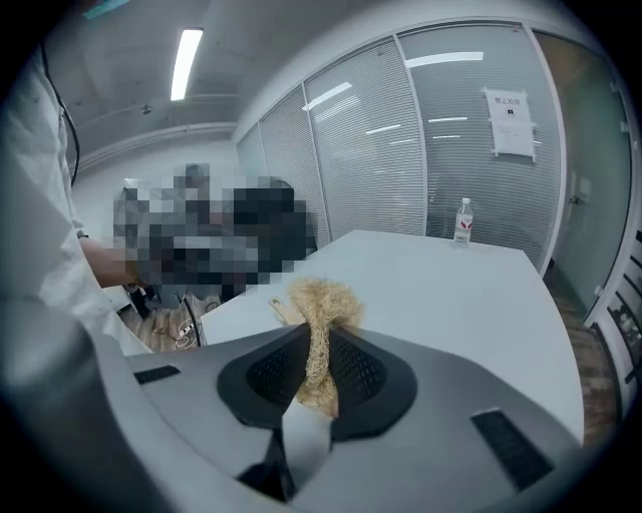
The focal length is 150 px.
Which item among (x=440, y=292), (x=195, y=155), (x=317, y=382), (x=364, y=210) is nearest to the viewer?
(x=317, y=382)

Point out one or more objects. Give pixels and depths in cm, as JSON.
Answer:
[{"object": "scrubber", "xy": [321, 307], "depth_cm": 10.9}]

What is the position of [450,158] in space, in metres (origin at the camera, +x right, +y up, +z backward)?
(0.847, 0.638, -0.738)

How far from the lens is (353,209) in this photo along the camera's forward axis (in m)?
1.43

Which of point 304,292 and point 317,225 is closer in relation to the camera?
point 304,292

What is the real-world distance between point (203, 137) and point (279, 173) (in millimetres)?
2046

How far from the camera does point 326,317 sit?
0.10 metres

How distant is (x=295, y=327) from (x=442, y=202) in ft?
4.14

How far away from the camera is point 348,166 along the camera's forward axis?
4.146ft

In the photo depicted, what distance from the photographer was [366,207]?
1331 millimetres

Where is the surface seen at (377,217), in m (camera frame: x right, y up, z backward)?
(0.480, 0.325, -1.302)

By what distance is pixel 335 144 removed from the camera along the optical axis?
1238mm

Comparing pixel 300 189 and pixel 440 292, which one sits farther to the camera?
pixel 300 189

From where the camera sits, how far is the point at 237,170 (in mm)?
2550

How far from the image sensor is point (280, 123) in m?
1.50

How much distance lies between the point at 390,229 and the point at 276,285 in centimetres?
111.4

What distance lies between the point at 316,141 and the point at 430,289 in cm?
162.5

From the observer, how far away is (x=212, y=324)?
13.80 inches
